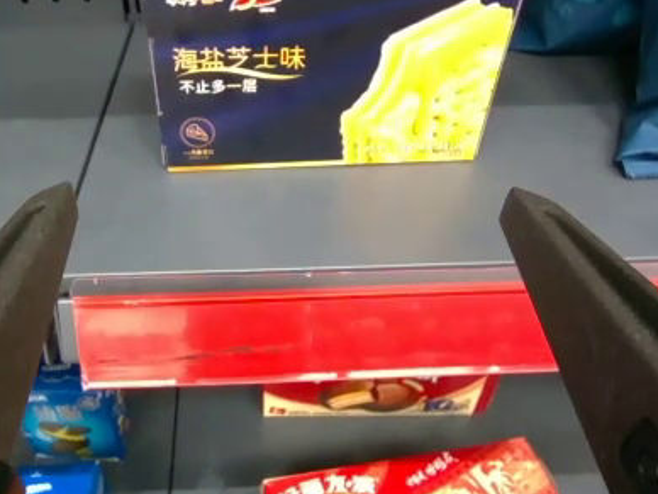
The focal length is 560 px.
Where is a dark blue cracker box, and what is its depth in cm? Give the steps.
Pixel: (329, 33)
Edges: (151, 54), (507, 41)
Apparent span = sqrt((507 - 151)^2 + (54 - 41)^2) = 356 px
Actual span ≈ 16.3 cm
Depth = focal length * actual span / apparent span = 560 * 16.3 / 356 = 25.6 cm
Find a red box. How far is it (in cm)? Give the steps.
Pixel: (487, 481)
Edges: (287, 477), (550, 477)
Apparent span = 550 - 287 = 263 px
Actual span ≈ 22.5 cm
Depth = focal length * actual span / apparent span = 560 * 22.5 / 263 = 47.9 cm
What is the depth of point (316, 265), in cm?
23.6
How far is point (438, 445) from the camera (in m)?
0.615
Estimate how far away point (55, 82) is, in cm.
37.7
